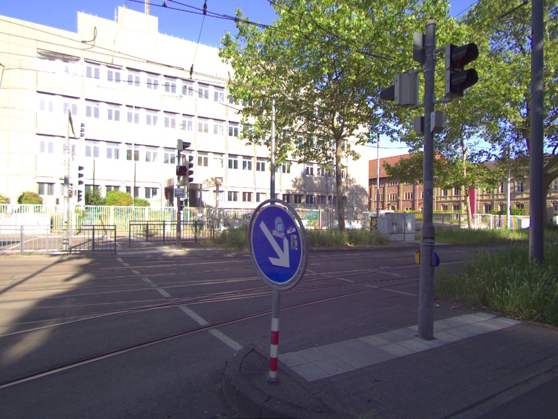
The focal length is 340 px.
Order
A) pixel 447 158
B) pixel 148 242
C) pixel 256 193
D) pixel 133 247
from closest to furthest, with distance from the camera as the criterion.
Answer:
pixel 133 247 < pixel 148 242 < pixel 447 158 < pixel 256 193

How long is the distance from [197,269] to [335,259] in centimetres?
490

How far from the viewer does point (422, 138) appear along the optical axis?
417 centimetres

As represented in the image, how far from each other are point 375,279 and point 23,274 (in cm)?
848

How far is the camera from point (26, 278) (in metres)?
7.65

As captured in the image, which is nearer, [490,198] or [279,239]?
[279,239]

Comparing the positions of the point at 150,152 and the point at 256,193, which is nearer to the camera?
the point at 150,152

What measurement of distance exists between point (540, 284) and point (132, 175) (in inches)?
1735

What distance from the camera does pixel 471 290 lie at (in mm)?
6065

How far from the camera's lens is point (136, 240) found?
16294 millimetres

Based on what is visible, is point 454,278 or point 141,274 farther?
point 141,274

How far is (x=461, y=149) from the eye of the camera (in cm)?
2555

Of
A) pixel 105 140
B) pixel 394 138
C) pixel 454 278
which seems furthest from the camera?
pixel 105 140

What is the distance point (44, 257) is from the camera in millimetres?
10570

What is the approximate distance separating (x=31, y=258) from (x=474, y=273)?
1188cm

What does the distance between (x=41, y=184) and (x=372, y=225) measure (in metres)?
37.4

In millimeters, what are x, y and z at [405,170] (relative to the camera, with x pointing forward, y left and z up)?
(28294, -10176, 3040)

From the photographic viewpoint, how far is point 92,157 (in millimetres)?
40635

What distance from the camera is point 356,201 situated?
209ft

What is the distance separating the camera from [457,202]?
74.4 m

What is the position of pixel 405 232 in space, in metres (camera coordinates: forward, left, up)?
(19.94, -7.21, -1.26)

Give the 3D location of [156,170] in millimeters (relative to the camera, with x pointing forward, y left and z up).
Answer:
(44700, 16199, 4899)

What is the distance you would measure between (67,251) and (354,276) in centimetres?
931
